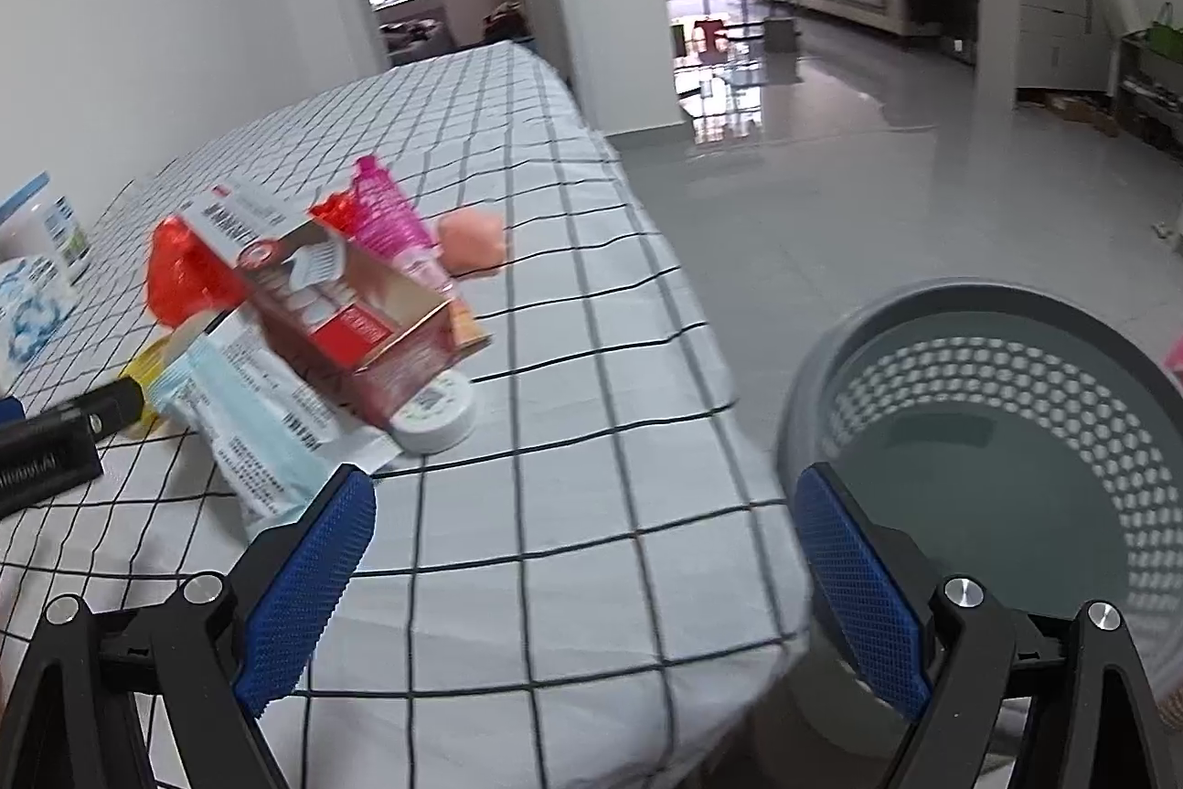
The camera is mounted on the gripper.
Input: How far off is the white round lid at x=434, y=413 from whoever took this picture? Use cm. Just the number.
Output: 22.2
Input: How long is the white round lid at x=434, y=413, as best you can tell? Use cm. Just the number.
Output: 3.9
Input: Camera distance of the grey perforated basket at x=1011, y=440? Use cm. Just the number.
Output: 30.3
